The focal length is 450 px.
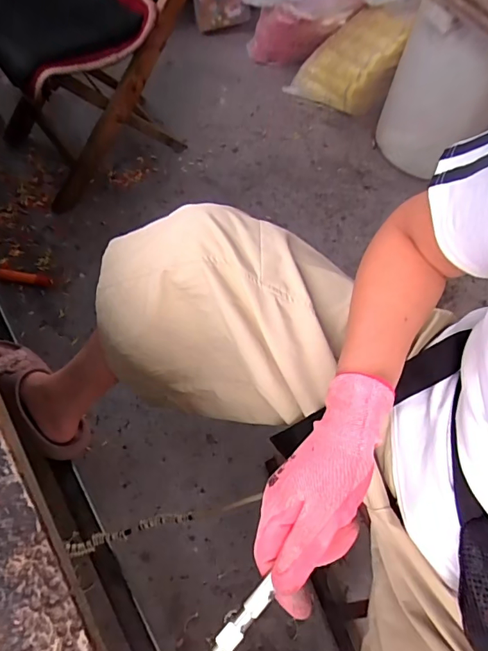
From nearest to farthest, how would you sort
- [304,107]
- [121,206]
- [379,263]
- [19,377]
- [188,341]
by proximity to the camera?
[379,263] < [188,341] < [19,377] < [121,206] < [304,107]

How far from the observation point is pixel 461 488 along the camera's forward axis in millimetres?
368

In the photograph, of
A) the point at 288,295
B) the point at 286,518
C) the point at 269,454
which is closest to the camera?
the point at 286,518

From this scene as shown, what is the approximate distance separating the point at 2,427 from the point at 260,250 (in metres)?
0.311

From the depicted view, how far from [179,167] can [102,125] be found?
0.813ft

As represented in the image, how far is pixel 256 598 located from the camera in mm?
290

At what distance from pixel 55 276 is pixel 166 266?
0.619 m

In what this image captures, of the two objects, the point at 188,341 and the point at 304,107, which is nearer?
the point at 188,341

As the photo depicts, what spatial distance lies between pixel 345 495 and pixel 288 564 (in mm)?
55

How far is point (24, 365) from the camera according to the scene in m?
0.718

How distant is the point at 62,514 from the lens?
80.5cm

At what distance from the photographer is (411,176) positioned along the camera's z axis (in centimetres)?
130.3

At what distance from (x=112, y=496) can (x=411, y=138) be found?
113.6cm

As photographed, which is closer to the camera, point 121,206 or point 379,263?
point 379,263

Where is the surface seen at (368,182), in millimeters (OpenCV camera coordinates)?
(362, -417, 1315)

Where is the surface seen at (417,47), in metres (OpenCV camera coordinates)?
(0.415, -0.665, 1.081)

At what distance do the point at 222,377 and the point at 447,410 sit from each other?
0.984 feet

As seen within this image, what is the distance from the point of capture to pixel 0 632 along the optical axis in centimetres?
30.0

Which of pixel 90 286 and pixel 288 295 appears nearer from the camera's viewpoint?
pixel 288 295

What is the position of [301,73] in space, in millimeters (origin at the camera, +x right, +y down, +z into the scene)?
(177, -785, 1405)

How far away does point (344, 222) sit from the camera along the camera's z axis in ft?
3.995

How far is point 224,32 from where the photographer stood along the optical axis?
4.979ft

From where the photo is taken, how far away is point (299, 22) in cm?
127.9
